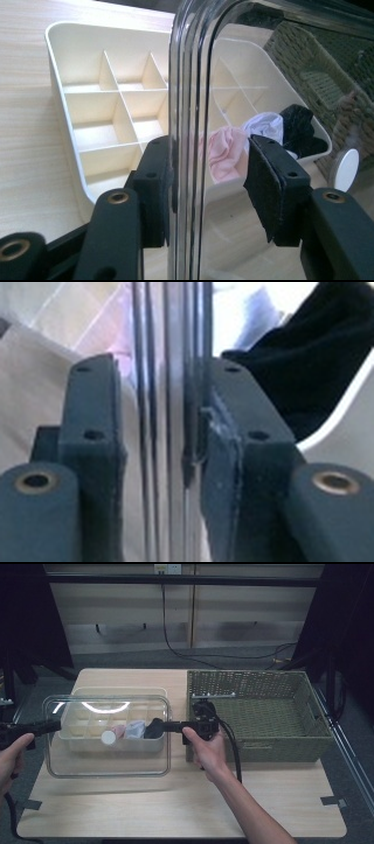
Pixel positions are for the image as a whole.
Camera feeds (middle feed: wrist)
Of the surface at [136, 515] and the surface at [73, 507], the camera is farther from the surface at [136, 515].
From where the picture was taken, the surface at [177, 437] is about 9.2 centimeters away.
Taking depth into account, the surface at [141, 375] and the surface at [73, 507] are 3.2 centimeters apart.
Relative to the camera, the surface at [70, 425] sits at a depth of 8.0 centimeters.
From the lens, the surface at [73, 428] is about 7.9 centimeters away.
